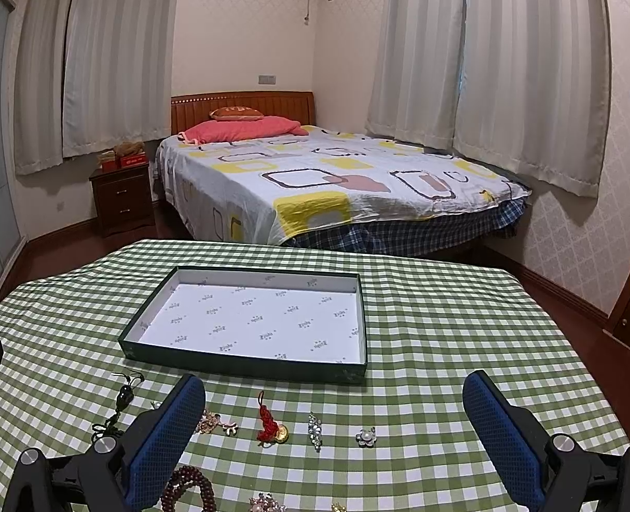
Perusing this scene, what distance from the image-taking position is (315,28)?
8.563 feet

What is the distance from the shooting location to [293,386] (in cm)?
35.3

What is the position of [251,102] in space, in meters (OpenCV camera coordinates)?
(-0.574, -1.385, 2.594)

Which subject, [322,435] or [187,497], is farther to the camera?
[322,435]

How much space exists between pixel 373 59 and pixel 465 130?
40.86 inches

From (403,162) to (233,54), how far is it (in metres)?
2.013

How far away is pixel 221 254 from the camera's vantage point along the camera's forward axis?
70.4 centimetres

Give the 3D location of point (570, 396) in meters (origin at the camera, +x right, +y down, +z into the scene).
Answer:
(0.353, 0.185, 0.302)

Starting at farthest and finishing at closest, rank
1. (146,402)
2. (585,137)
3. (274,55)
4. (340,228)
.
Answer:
1. (274,55)
2. (585,137)
3. (340,228)
4. (146,402)

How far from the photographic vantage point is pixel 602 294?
1.156m

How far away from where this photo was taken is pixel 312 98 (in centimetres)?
290.3

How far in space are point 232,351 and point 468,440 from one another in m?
0.314

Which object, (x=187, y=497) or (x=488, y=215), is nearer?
(x=187, y=497)

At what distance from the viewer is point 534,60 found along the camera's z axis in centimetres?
110.8

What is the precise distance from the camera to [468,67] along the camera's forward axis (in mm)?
1481

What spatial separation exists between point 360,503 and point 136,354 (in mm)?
330

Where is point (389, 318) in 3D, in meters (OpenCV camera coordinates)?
(0.115, 0.095, 0.475)

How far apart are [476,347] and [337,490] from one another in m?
0.294

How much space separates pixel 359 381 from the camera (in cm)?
35.3

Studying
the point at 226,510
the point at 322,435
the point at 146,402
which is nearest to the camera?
the point at 226,510

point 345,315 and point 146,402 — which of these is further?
point 345,315

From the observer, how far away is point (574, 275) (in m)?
1.298

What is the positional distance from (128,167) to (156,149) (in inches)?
15.80
